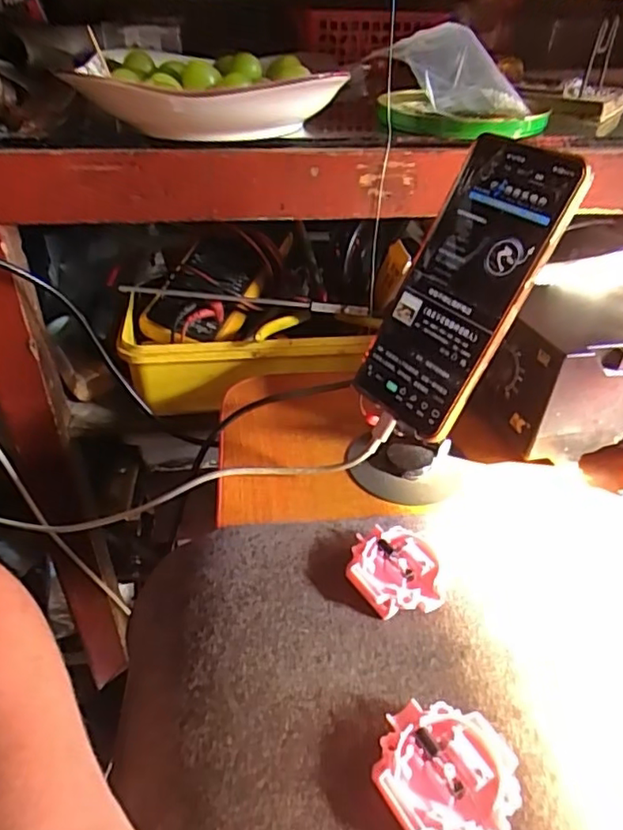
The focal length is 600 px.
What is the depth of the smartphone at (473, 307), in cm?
34.7
